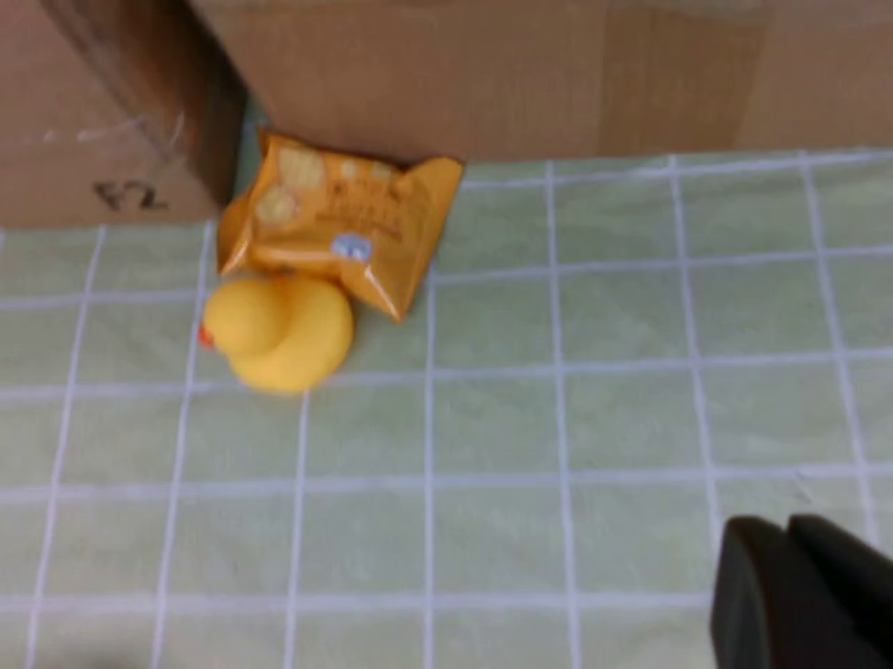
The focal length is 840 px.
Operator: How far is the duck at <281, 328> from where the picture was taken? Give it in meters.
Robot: 0.314 m.
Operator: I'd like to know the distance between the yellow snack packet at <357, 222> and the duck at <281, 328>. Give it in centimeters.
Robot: Around 5.2 cm, point to point.
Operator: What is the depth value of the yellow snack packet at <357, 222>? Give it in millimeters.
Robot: Roughly 329 mm from the viewpoint.
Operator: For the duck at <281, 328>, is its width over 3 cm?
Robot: Yes.
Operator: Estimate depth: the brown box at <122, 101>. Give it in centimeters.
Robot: Roughly 28.9 cm from the viewpoint.
